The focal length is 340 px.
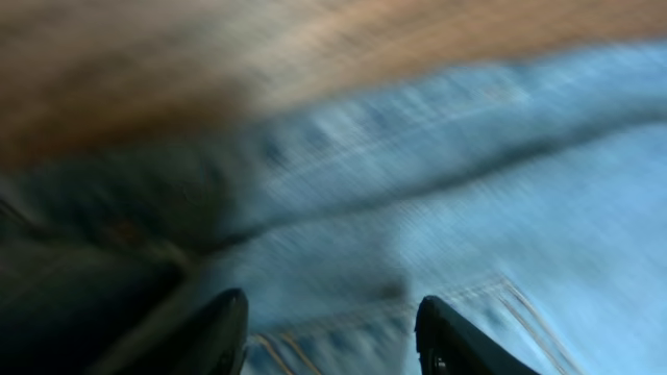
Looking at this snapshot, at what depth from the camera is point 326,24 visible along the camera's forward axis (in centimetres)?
11.0

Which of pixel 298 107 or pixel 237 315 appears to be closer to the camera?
pixel 237 315

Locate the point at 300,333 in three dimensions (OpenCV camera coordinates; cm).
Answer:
(-1.2, 5.2, 12.1)

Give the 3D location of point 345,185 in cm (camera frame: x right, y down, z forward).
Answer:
(0.4, -0.1, 12.2)

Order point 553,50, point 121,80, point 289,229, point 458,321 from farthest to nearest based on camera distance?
point 553,50 > point 289,229 > point 121,80 > point 458,321

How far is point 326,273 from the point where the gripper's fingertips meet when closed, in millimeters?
27

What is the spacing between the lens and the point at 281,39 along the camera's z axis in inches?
4.20

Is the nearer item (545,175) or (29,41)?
(29,41)

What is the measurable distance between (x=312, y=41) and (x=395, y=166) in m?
0.05

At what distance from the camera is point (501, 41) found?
13.5 centimetres

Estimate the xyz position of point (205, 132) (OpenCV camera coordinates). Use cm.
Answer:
(-4.0, -1.7, 10.6)

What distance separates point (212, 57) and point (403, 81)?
6.6cm

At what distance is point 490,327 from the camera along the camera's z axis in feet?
0.46

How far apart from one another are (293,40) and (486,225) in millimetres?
103

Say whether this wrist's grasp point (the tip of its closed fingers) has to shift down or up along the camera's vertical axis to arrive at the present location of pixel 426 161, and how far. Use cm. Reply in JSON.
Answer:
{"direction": "up", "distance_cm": 4.4}

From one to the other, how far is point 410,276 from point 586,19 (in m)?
0.14

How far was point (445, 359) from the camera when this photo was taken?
0.245ft

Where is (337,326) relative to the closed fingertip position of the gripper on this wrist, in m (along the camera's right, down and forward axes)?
(0.002, 0.017, 0.029)

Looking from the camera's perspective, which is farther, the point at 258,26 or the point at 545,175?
the point at 545,175

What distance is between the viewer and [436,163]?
0.13m

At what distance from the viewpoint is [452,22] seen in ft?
0.41

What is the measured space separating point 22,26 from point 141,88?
0.03m

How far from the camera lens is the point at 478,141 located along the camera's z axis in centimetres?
13.6

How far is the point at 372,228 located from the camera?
126 mm

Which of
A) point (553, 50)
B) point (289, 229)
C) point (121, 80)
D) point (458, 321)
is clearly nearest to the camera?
point (458, 321)

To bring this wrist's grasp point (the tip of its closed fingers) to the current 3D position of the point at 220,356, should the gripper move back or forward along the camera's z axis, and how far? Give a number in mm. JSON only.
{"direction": "back", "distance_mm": 18}

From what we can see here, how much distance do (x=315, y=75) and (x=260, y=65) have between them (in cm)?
1.8
